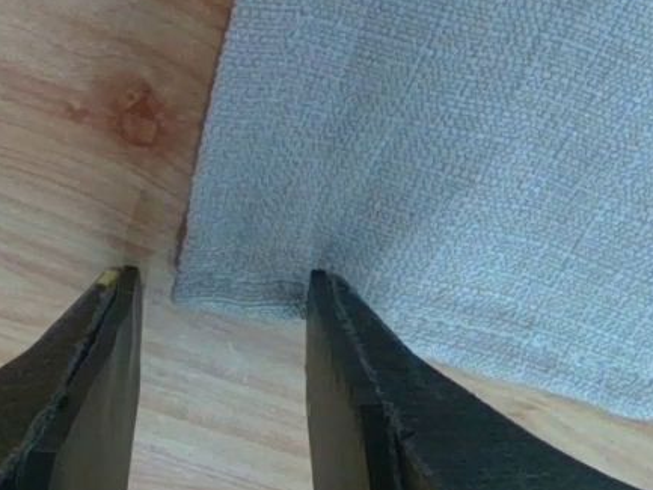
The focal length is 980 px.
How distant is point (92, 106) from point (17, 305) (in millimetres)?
39

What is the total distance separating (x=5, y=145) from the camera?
13.6 cm

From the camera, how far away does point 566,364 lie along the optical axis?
0.546ft

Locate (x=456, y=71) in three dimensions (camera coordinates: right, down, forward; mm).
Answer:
(17, -24, 133)

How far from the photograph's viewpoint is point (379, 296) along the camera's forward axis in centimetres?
15.5

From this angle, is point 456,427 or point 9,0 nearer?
point 456,427

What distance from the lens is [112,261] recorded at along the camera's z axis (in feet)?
0.491

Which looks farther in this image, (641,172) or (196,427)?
(196,427)

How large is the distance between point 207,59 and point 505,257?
5.5cm

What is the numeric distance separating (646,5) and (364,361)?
0.201 ft

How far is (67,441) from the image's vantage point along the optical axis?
0.083 m

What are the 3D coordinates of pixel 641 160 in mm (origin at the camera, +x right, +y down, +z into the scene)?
(44, -12, 144)

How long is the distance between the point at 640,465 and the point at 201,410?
0.078m

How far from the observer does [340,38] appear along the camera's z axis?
12.9 centimetres

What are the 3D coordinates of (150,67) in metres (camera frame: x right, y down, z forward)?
(-0.024, -0.024, 0.131)

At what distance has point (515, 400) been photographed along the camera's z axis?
0.560ft

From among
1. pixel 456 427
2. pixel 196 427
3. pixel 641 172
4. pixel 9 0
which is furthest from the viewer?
pixel 196 427

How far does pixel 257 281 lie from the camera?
153 mm

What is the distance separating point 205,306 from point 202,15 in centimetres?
4.9

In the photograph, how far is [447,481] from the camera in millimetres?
77

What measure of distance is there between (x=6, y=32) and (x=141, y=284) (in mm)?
40

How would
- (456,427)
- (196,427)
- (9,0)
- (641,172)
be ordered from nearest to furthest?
1. (456,427)
2. (9,0)
3. (641,172)
4. (196,427)

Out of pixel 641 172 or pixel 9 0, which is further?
pixel 641 172
